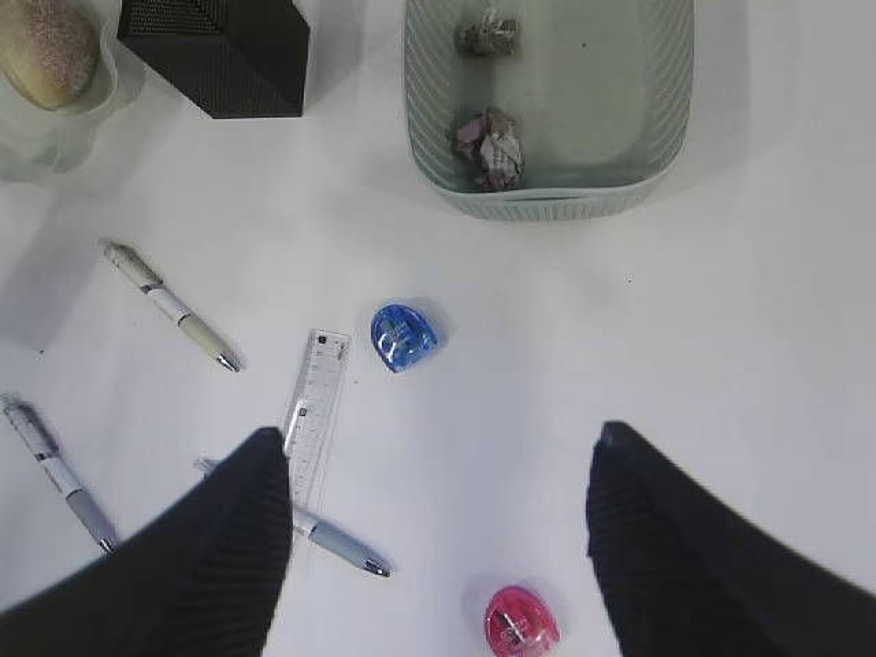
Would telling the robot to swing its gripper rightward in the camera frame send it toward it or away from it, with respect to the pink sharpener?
toward it

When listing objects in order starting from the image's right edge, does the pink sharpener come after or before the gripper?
before

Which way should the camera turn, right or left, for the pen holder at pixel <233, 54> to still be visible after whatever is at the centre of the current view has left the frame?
left

